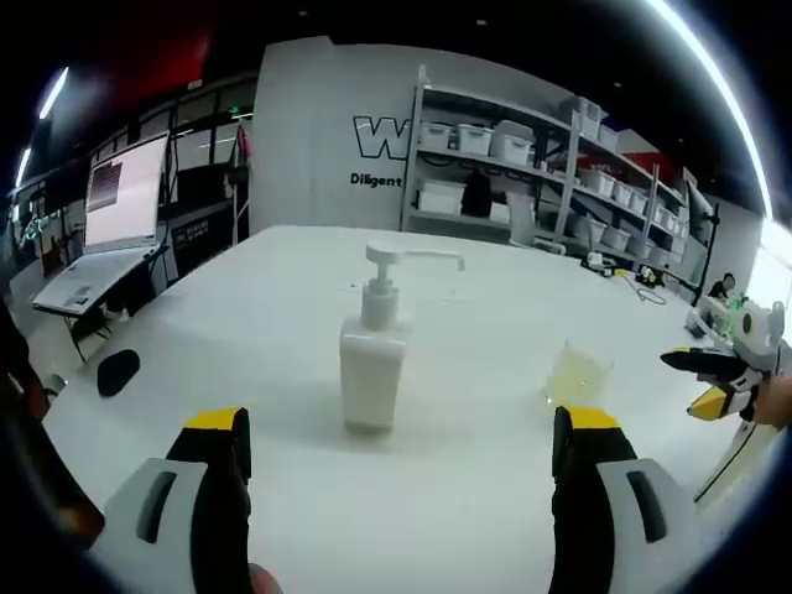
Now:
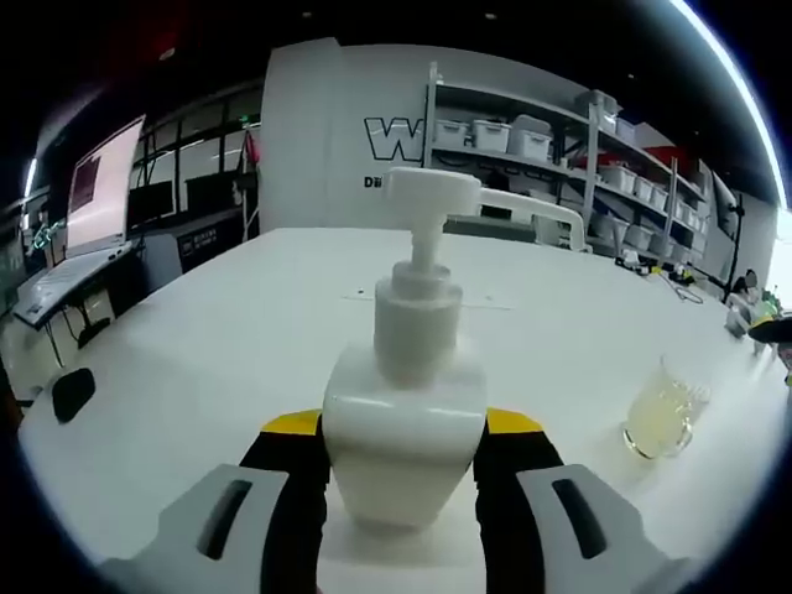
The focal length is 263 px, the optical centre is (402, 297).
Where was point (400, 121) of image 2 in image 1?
[387, 121]
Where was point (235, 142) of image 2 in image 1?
[225, 134]
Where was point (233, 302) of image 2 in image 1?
[248, 294]
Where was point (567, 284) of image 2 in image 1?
[524, 283]
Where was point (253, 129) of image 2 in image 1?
[244, 122]
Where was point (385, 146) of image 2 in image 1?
[372, 144]
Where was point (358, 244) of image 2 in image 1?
[346, 244]
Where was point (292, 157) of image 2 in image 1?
[282, 153]
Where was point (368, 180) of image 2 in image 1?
[354, 176]
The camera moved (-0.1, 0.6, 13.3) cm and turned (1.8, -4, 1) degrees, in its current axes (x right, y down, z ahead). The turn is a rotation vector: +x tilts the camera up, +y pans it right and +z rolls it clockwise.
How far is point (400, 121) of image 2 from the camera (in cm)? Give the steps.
In image 1: (387, 121)
Lens distortion: too large to triangulate
Depth ≈ 207.9 cm
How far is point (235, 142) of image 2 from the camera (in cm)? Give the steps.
In image 1: (225, 134)
Lens distortion: too large to triangulate
Depth ≈ 220.7 cm
